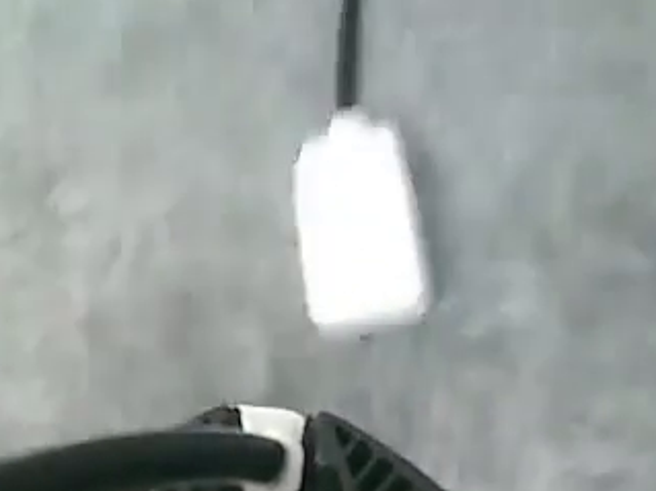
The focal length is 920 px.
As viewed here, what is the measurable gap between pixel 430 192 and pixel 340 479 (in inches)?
5.99

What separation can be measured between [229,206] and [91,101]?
57mm

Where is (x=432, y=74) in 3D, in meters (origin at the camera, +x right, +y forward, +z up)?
(0.030, 0.266, 0.048)

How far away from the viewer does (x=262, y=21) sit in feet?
0.925

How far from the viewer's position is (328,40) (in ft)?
0.905

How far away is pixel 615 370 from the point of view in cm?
24.0

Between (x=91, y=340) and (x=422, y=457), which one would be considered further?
(x=91, y=340)

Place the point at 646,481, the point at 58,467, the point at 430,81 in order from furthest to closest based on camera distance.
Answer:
the point at 430,81, the point at 646,481, the point at 58,467

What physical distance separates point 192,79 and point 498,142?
0.311ft

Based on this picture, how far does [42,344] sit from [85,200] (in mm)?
46

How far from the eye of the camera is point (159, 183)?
0.281 m

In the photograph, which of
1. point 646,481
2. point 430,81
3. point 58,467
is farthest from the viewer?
point 430,81

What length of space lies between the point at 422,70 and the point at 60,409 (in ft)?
0.479

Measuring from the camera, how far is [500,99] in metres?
0.261

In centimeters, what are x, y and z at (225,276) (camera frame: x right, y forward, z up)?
(-3.0, 27.1, -0.9)

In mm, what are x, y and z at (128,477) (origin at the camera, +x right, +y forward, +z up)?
(-20, 94, -24)

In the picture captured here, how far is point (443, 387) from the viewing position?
25.0cm

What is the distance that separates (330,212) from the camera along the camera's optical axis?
0.246 m

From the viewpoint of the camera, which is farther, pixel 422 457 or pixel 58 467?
pixel 422 457

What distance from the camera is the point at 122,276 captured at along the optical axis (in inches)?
10.99

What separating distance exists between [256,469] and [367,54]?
17.7 centimetres

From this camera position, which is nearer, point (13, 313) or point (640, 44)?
point (640, 44)

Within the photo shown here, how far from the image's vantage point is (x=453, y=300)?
254 mm
